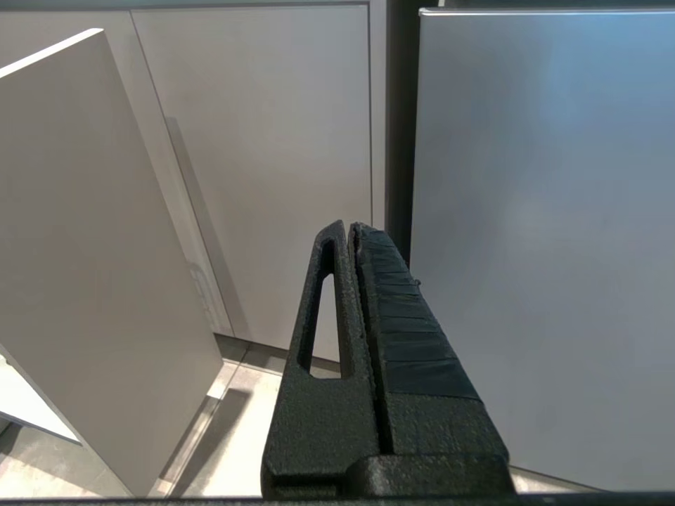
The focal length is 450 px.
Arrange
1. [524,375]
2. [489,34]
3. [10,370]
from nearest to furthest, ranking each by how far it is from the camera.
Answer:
[489,34], [524,375], [10,370]

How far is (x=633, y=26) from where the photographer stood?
1.126 ft

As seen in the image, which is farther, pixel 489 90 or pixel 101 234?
pixel 101 234

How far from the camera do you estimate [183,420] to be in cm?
81.3

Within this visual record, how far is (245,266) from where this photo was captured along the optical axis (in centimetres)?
80.2

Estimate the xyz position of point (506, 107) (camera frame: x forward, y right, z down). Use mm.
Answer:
(411, 150, -130)

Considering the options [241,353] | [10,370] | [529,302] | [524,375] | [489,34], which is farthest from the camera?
[241,353]

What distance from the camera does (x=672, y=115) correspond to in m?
0.37

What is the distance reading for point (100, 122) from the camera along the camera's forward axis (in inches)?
20.87

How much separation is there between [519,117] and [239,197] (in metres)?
0.42

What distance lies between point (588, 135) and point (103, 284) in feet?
1.86

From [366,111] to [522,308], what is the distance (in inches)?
11.81

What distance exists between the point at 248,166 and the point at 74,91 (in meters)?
0.24

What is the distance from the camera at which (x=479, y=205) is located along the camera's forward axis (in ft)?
1.59

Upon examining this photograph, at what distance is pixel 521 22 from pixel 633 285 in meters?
0.30

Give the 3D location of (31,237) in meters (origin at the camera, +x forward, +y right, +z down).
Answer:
(0.467, -0.326, -0.017)

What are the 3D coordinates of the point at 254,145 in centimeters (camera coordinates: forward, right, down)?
(62.7, -11.5, -14.9)

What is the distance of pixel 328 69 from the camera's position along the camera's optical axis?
0.53m

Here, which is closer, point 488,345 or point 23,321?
point 23,321

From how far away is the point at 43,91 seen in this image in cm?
45.6

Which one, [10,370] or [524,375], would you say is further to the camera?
[10,370]

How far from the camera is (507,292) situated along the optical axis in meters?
0.55

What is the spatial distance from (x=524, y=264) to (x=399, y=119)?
224mm
